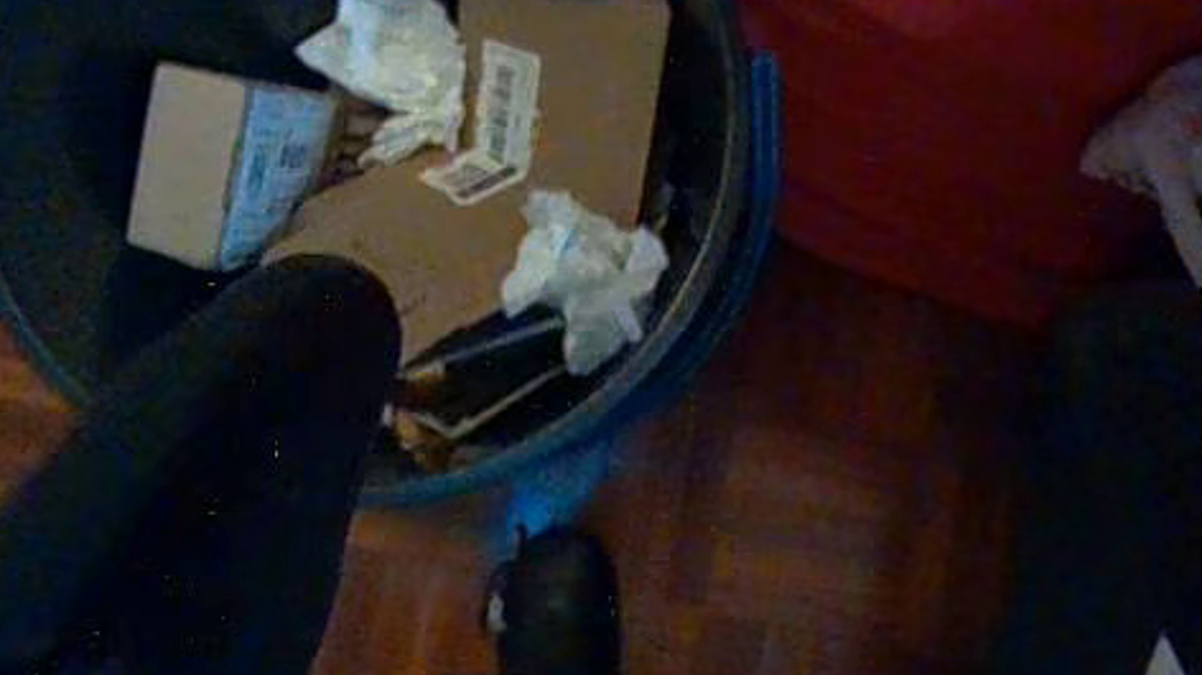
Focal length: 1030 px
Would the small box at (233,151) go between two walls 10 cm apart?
Yes.
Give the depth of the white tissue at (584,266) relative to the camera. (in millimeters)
Estimated at 425 mm.
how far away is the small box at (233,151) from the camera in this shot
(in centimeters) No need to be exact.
That's 45 cm.
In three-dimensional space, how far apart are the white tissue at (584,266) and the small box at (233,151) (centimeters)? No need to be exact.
approx 17 cm
